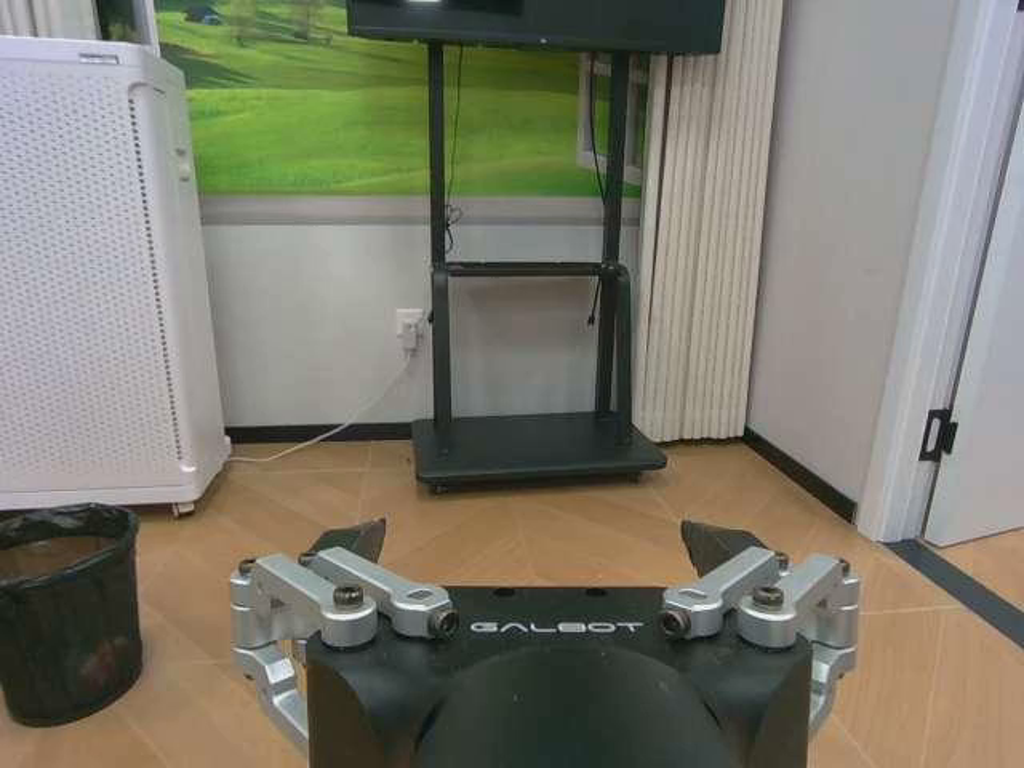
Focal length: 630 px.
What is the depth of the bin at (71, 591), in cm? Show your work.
True size ≈ 32.6 cm
Edges: (71, 507), (71, 722)
Size in the image = 722 − 507 = 215 px
Depth = focal length × true size / size in the image = 630 × 32.6 / 215 = 95.5 cm
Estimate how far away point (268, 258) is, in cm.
187.4
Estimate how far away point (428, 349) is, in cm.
201.7
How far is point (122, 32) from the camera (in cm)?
164.8
